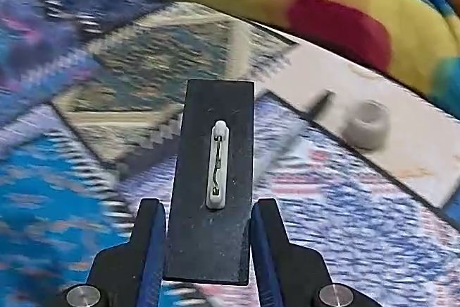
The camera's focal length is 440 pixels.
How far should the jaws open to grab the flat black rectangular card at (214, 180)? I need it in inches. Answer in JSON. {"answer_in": 0.9}
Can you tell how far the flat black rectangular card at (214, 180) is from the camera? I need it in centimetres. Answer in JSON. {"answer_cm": 12.8}
